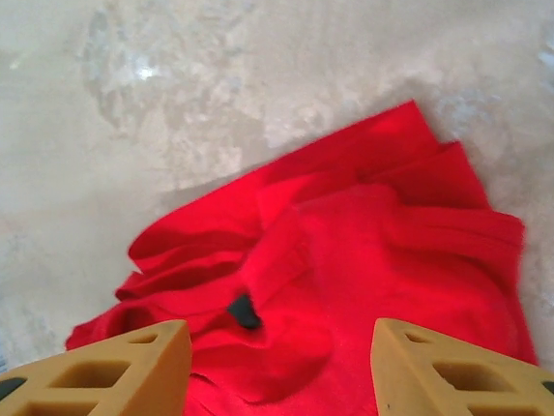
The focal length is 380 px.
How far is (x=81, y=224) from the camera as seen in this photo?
0.322 metres

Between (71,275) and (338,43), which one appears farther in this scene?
(71,275)

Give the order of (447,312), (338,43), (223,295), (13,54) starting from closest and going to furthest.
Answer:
(447,312) → (338,43) → (223,295) → (13,54)

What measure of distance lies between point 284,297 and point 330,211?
1.89 inches

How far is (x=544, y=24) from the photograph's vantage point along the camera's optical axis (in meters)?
0.107

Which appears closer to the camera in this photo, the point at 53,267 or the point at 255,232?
the point at 255,232

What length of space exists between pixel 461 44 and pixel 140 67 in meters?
0.182

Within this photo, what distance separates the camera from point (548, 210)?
0.117 m

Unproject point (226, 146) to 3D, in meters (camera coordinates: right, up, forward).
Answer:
(-0.026, 0.032, 0.197)

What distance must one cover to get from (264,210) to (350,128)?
0.049 m

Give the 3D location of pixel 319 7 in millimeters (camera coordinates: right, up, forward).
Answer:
(17, 80, 149)

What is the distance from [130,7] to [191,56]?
0.206ft

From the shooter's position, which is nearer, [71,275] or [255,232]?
[255,232]

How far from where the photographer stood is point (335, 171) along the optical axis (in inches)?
5.60

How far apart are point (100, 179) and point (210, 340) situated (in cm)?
16.4

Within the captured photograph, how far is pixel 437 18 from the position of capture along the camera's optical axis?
0.408ft

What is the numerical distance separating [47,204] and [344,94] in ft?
1.065

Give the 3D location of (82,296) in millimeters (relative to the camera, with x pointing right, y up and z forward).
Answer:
(-180, -82, 353)

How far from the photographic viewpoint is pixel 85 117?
0.926 ft

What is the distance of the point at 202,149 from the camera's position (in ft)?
0.687

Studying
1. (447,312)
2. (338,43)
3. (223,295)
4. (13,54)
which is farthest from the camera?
(13,54)

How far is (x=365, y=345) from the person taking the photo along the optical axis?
13.6 cm

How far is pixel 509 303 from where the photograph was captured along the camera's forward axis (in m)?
0.120
